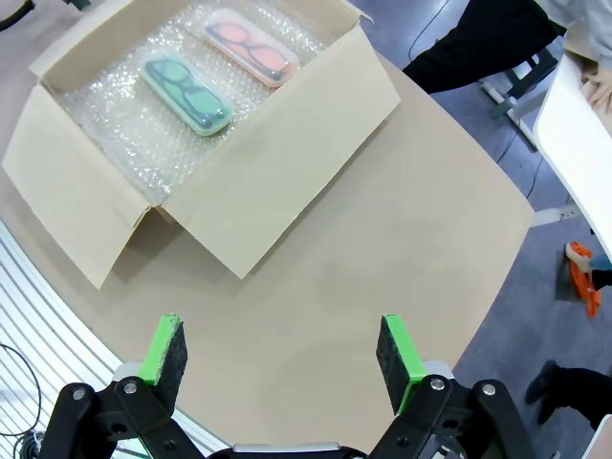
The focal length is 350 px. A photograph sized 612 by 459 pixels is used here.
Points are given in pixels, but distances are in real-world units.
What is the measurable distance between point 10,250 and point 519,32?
1.33m

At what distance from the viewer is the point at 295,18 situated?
465 millimetres

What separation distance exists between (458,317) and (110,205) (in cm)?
48.9

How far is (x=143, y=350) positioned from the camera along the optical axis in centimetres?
39.1

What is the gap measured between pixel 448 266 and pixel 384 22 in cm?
171.5

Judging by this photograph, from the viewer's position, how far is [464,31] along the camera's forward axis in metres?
0.85

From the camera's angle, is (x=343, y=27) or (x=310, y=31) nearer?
(x=343, y=27)

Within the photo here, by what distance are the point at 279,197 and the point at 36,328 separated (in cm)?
51.6

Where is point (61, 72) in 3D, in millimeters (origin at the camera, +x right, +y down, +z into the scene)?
(-320, -215, 334)

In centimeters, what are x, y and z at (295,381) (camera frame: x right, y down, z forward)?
(-1.4, 18.7, 42.3)

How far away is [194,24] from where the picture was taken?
45.0cm

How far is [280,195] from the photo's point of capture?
399 mm

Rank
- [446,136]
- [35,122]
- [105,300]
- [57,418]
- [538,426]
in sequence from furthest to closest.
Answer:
[538,426], [446,136], [105,300], [35,122], [57,418]

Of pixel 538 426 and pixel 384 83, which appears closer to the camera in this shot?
pixel 384 83

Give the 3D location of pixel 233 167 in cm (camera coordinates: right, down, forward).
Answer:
(-7.7, -7.3, 35.7)

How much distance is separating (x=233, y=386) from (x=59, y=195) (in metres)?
0.32

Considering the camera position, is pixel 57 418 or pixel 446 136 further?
pixel 446 136

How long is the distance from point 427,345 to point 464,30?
3.051 feet

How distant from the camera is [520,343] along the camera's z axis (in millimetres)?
1516

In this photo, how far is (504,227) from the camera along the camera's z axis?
523 mm

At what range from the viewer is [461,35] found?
0.87 m

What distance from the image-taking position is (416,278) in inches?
18.70

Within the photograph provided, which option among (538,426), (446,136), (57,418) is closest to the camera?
(57,418)
